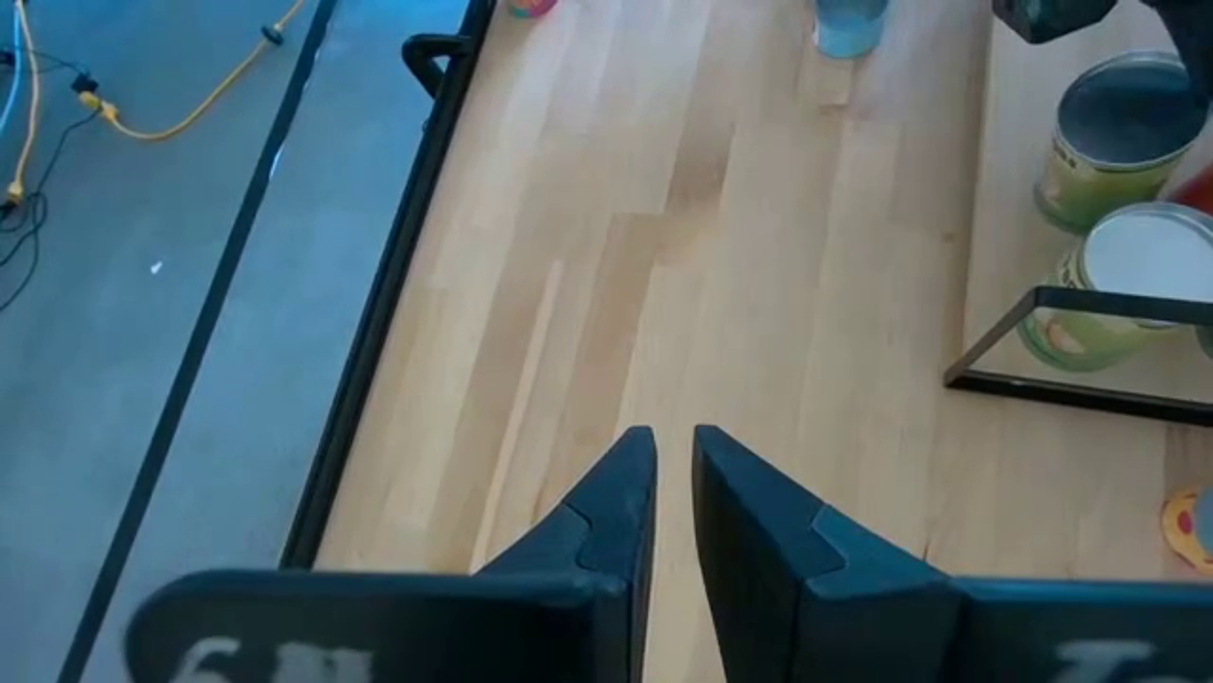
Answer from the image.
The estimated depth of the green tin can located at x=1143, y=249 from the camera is 31.8 centimetres.
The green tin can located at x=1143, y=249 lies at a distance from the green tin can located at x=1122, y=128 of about 7.3 centimetres.
